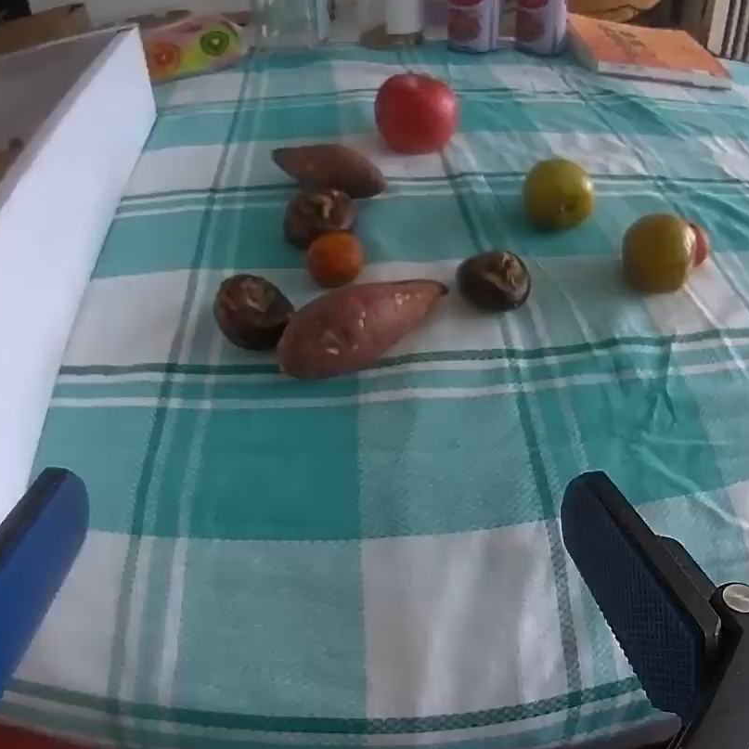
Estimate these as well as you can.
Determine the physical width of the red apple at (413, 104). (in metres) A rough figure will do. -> 0.06
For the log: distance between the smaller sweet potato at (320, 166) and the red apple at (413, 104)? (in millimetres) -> 94
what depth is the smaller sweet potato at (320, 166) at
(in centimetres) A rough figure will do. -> 39
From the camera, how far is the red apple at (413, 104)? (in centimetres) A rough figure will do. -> 41
